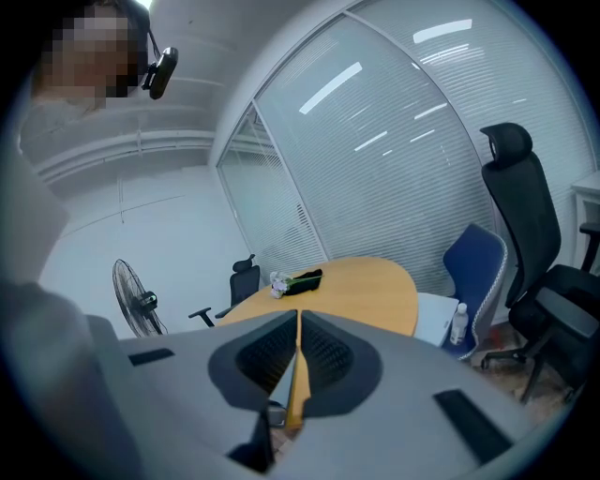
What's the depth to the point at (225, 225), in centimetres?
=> 181.8 cm.
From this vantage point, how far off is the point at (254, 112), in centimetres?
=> 107.0 cm.
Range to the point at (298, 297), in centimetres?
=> 66.5 cm.
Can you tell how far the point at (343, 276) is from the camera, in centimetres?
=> 69.3 cm.
